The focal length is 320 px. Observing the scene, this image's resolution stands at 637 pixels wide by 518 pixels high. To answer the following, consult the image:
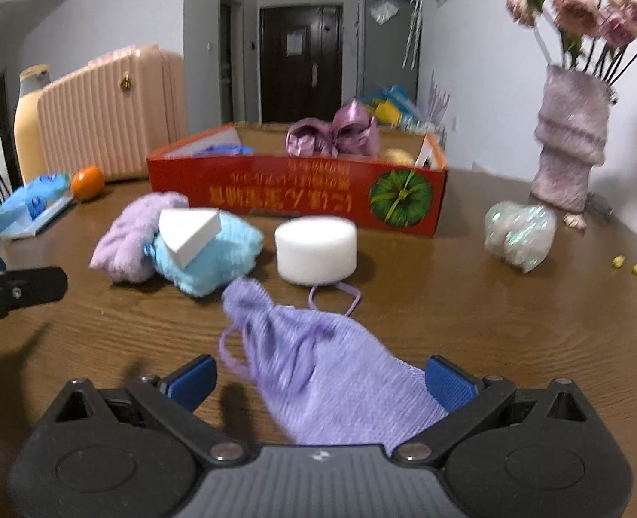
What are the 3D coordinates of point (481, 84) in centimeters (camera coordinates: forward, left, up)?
(117.9, -74.3, 82.2)

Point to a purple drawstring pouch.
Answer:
(326, 372)

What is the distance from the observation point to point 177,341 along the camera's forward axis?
0.594ft

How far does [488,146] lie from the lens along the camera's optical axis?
1.17 meters

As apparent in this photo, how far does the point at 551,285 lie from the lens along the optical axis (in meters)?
0.23

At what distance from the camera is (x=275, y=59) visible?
3951 millimetres

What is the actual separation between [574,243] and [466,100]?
1415 mm

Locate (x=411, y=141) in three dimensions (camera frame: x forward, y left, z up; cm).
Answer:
(45.4, -14.1, 18.2)

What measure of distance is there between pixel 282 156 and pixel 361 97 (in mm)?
2750

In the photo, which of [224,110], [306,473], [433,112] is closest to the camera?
[306,473]

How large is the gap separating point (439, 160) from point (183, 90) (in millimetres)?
481

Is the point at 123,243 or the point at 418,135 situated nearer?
the point at 123,243

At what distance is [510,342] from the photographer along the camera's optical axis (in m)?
0.18

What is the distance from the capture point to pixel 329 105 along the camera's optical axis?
429.9 centimetres

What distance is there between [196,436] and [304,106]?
484.6cm

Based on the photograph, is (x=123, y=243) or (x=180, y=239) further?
(x=123, y=243)

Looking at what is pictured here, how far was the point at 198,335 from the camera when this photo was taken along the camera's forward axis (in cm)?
18.6

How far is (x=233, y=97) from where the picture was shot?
3566 mm
